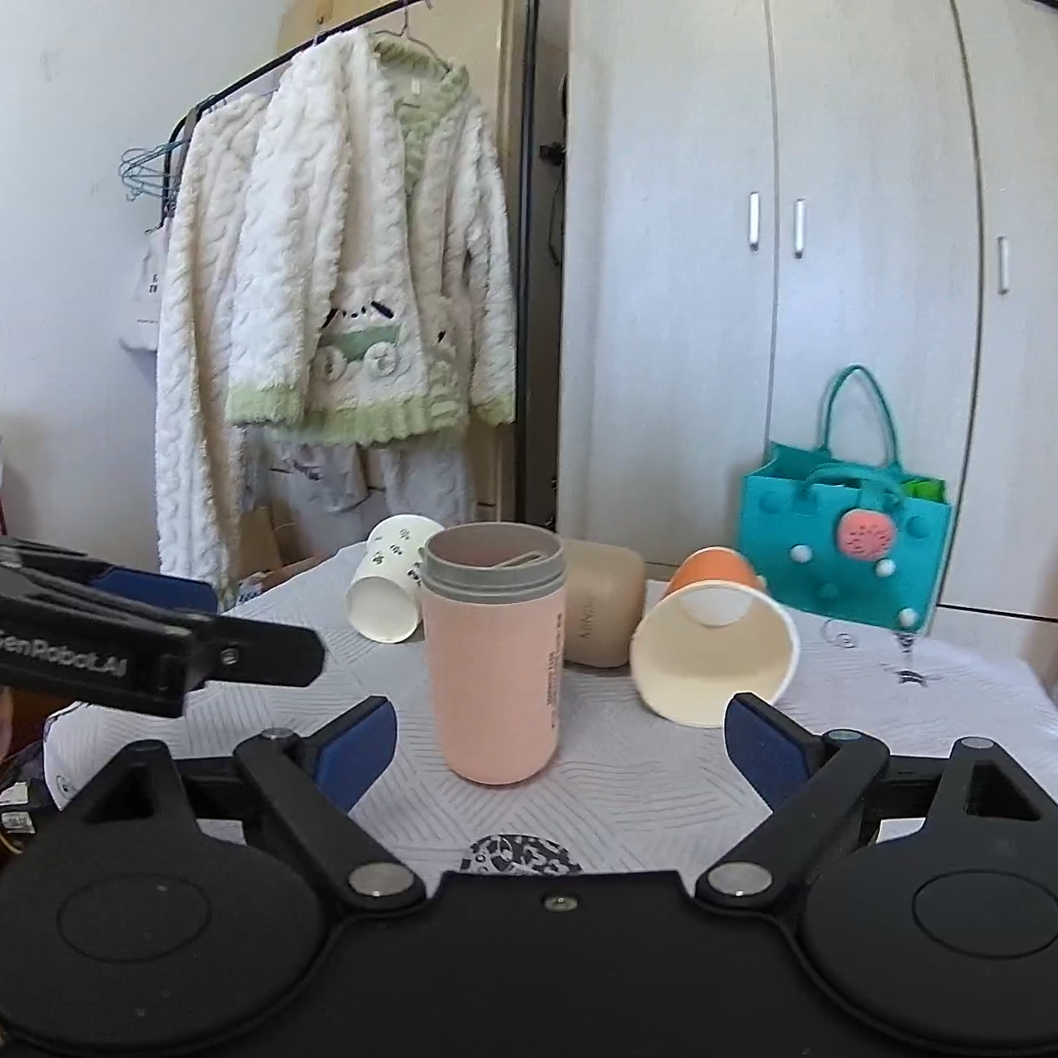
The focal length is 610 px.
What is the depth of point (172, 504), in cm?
81.2
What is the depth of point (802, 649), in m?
0.391
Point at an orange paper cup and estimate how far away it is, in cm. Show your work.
Position in the image: (713, 634)
Edges: (640, 698), (771, 598)
Size in the image = sqrt((771 - 640)^2 + (698 - 598)^2) = 165 px
True size ≈ 8.6 cm
Depth = focal length * true size / size in the image = 610 * 8.6 / 165 = 31.8 cm
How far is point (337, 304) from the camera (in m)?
0.681
